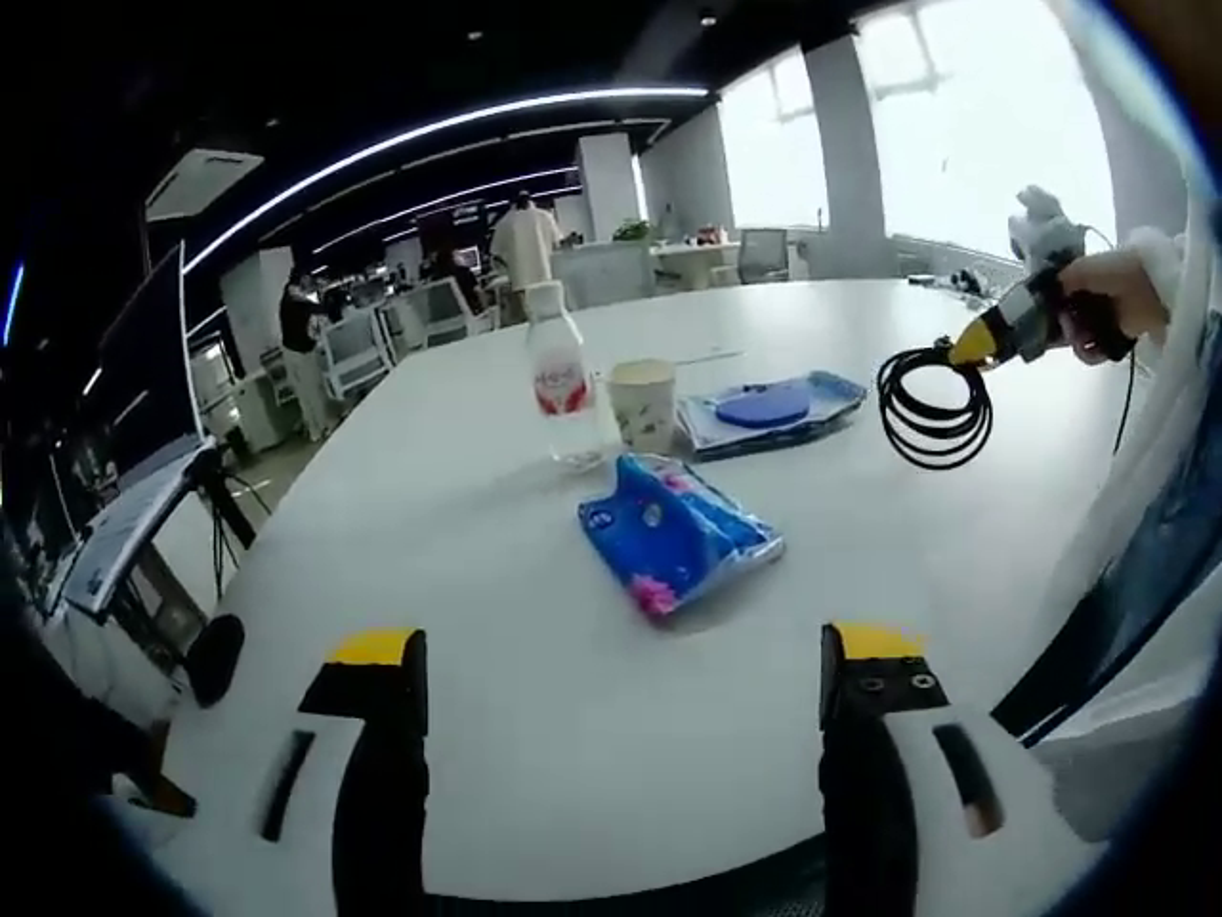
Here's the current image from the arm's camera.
the bottle width, estimated (centimetres) ... 4.8
est. distance the blue flowered packet near (669, 533) to the bottle near (554, 339) (centimetres) ... 18.4
closer: the paper cup or the bottle ... bottle
the blue flowered packet camera distance (centimetres) ... 27.5
